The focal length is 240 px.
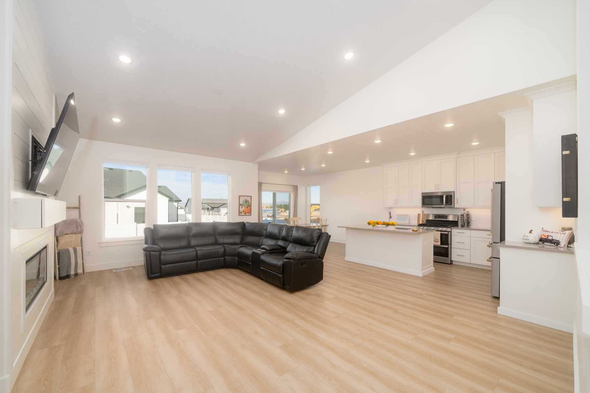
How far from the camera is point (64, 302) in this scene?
10.7 ft

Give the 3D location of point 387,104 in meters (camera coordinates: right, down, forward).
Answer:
(1.44, -1.47, 3.87)

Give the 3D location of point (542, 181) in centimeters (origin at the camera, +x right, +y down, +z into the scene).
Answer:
(287, -17, 294)

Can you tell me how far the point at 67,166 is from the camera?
9.36 feet

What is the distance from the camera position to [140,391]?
175 centimetres

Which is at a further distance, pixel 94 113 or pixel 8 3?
pixel 94 113

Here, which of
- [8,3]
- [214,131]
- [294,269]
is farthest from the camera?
[214,131]

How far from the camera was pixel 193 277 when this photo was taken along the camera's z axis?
14.9 ft

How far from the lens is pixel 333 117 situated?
474 cm

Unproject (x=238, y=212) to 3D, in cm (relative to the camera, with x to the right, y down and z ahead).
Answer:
(-172, 47, 711)

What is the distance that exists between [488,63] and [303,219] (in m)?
8.03

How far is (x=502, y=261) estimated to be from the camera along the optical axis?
10.5 ft

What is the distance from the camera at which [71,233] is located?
14.8ft

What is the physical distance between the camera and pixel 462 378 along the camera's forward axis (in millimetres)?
1997

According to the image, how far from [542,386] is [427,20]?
12.5 ft

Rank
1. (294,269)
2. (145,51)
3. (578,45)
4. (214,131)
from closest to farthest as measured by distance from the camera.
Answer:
(578,45), (145,51), (294,269), (214,131)

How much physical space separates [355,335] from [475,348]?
1098mm

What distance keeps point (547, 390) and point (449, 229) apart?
452 centimetres

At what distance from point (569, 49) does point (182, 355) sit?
4.80m

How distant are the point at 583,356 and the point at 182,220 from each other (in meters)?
6.51

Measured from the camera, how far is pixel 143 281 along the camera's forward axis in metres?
4.27

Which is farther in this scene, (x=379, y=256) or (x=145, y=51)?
(x=379, y=256)

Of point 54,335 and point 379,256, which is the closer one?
point 54,335
